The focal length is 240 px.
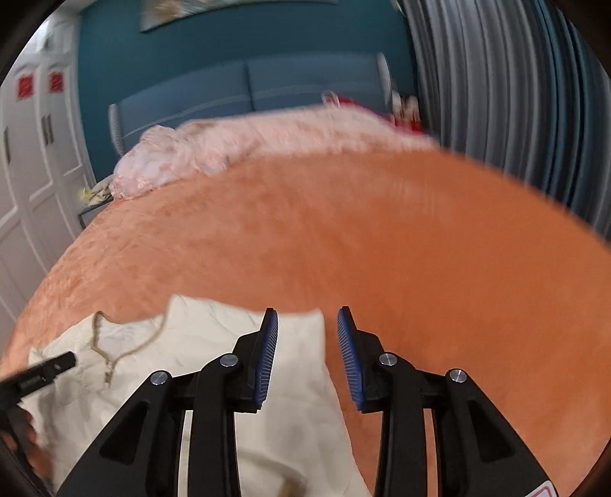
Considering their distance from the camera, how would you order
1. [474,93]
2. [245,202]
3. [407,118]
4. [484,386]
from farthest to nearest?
[407,118] → [474,93] → [245,202] → [484,386]

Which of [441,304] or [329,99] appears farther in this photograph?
[329,99]

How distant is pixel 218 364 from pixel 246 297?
0.239 m

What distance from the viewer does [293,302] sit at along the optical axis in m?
0.292

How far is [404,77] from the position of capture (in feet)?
4.800

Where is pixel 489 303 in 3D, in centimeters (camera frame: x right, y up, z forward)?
(24.3, -6.1, 24.3)

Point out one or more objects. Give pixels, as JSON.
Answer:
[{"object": "teal wall", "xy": [228, 38]}]

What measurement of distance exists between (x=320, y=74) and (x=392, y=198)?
127.3cm

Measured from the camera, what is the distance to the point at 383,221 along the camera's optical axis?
43.7 centimetres

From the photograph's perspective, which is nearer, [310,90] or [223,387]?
[223,387]

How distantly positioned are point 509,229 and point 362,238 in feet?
1.157

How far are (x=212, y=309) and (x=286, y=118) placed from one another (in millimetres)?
1089

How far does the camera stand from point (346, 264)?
34.3cm

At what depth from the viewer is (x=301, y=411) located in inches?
6.20

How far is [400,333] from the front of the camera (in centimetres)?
23.6

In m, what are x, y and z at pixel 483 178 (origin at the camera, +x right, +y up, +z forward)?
(0.636, 0.285, 0.644)

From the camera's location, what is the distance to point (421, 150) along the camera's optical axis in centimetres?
96.6

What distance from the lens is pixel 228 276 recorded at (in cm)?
34.8
